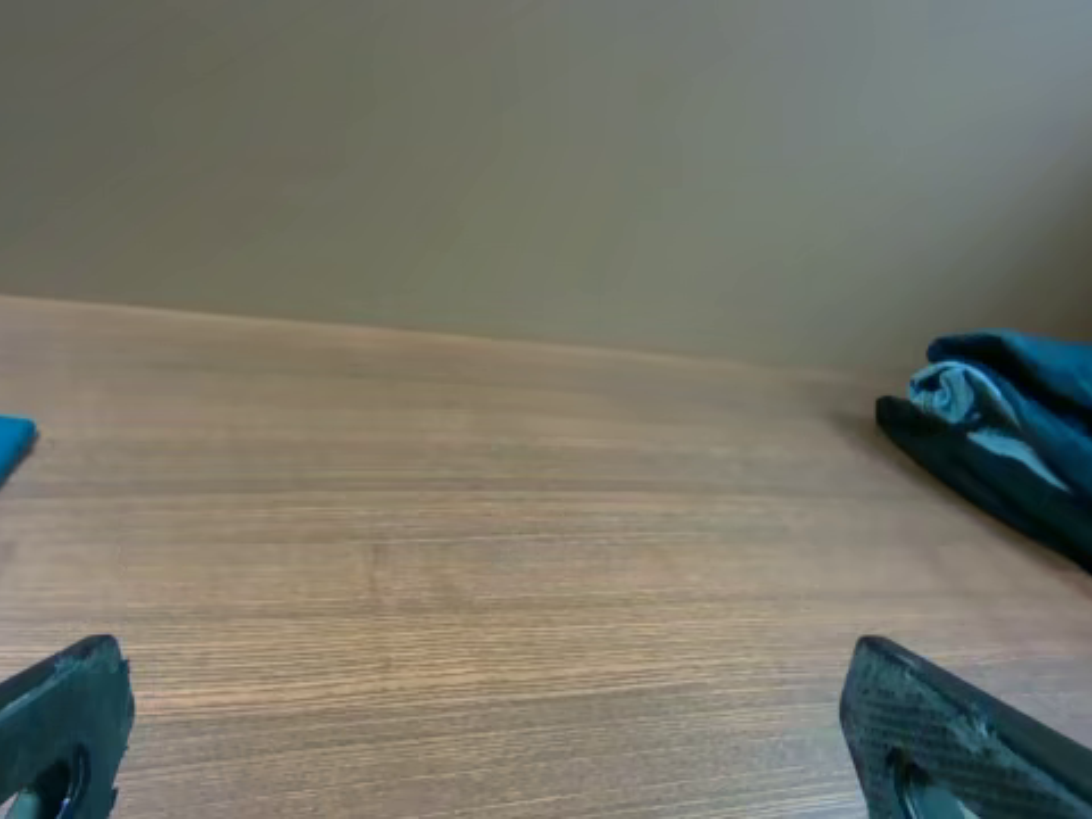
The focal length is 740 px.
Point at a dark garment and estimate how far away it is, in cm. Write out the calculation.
Location: (1070, 524)
Edge pixels: (1032, 536), (1060, 490)
Apparent size = √((1060 - 1032)² + (536 - 490)²) = 54 px
True size ≈ 3.9 cm
Depth = focal length · true size / apparent size = 740 · 3.9 / 54 = 53.4 cm
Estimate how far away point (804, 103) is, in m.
0.614
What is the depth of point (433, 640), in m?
0.339
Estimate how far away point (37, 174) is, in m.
0.510
